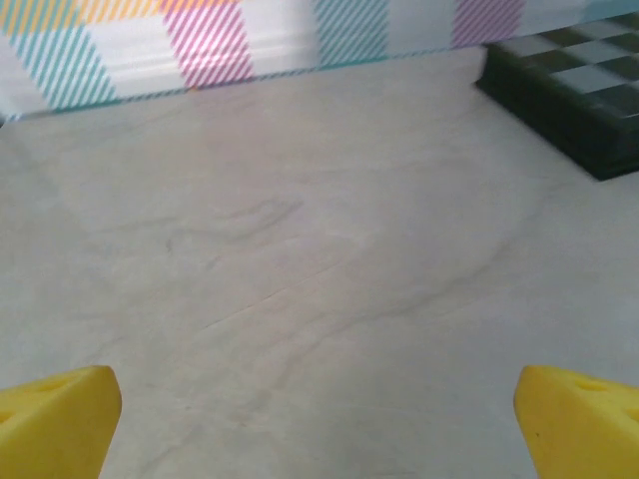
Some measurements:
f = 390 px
| est. distance the spot at pixel (494, 121) to the spot at pixel (249, 371) (inches) | 12 |
| the spot at pixel (183, 76) distance from lens (inches) | 19 |
| the spot at pixel (494, 121) camera depth (inches) | 14 |
| the spot at pixel (170, 61) range from camera (inches) | 19 |
